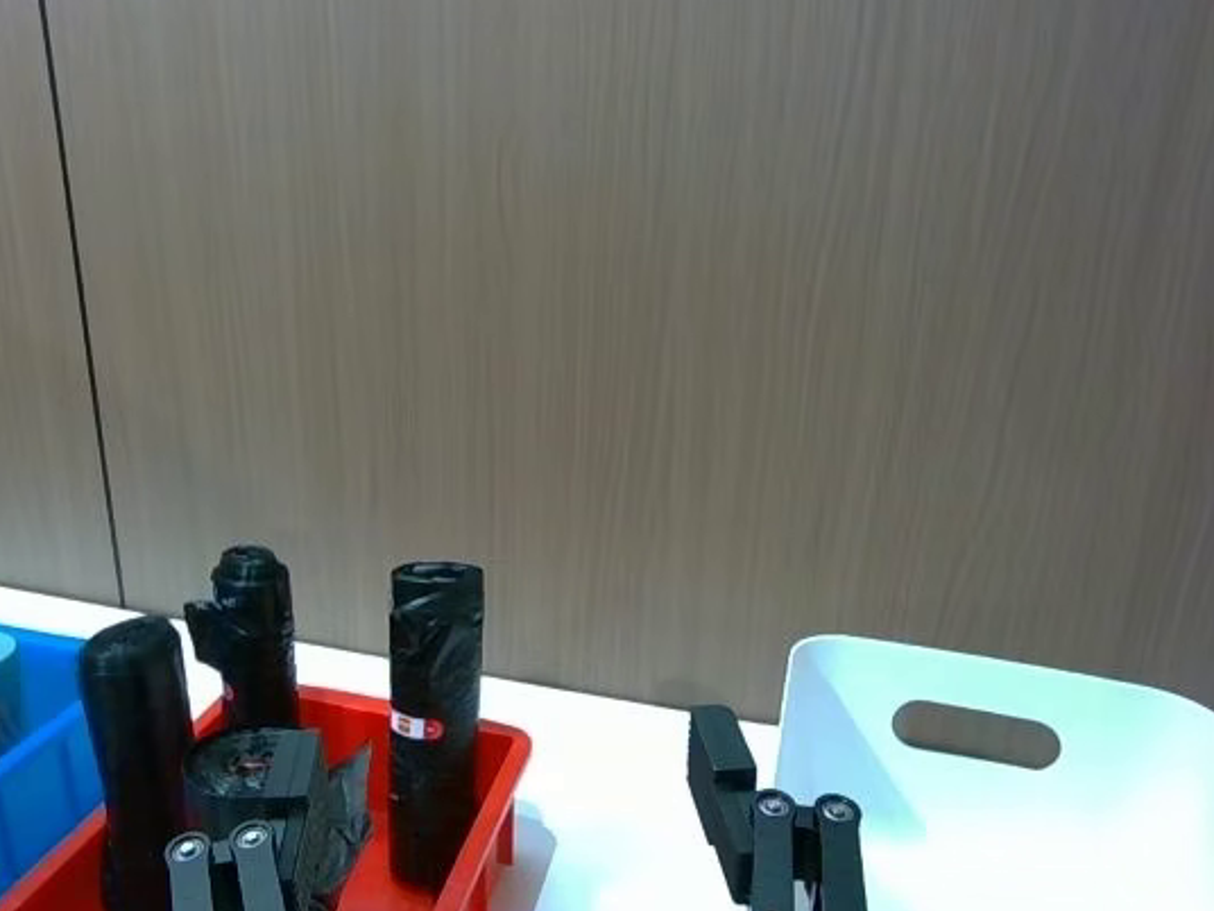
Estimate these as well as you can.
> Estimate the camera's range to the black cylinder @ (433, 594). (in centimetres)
About 41.8 cm
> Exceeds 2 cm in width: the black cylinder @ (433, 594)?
Yes
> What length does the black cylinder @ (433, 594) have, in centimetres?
About 16.4 cm
